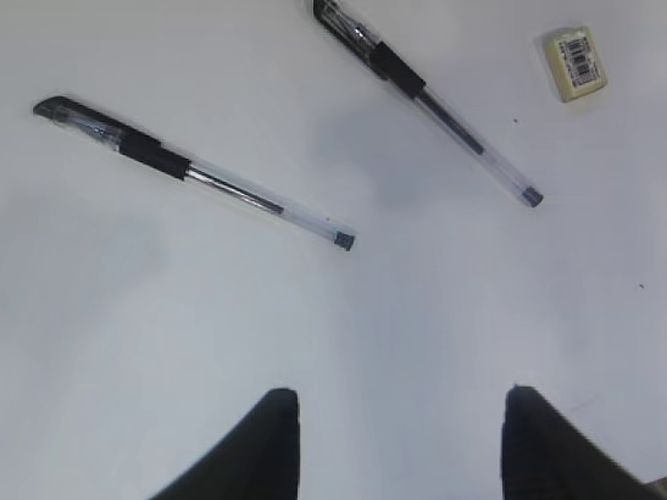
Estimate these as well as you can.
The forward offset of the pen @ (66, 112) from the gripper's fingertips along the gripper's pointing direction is 6.8 in.
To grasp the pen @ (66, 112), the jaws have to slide left.
